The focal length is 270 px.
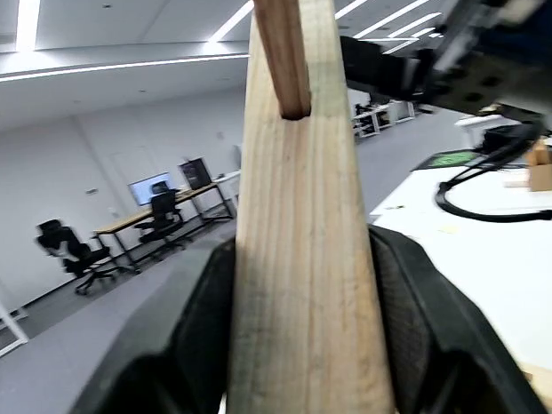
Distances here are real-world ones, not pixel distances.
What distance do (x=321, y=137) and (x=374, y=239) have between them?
0.041 metres

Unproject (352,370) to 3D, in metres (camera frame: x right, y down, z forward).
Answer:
(0.018, 0.039, 0.061)

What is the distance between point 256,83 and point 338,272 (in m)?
0.082

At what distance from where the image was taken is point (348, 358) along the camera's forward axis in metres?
0.063

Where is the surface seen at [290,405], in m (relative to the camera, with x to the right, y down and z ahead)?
(0.003, 0.048, 0.062)

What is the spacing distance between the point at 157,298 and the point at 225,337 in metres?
0.021

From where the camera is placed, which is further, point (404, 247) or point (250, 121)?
point (250, 121)

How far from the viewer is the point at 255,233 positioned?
8.3 cm

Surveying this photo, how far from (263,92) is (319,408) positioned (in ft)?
0.346

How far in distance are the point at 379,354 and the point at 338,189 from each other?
47 mm

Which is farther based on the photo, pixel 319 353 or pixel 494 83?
pixel 494 83

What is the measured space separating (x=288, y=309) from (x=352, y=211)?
34 mm

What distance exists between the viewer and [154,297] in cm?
6.1

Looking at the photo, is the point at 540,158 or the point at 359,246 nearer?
the point at 359,246

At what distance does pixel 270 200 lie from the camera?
8.8 centimetres

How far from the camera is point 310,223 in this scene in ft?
0.266

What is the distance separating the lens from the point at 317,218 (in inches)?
3.21

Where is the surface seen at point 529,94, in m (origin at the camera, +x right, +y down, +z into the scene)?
(0.128, -0.057, 0.132)

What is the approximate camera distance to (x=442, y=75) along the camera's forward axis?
138mm

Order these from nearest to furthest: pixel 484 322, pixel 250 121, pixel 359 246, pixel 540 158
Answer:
pixel 484 322, pixel 359 246, pixel 250 121, pixel 540 158

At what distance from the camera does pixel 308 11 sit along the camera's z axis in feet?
0.419

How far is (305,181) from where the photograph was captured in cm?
8.9

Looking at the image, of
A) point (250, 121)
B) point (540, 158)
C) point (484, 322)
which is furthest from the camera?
point (540, 158)
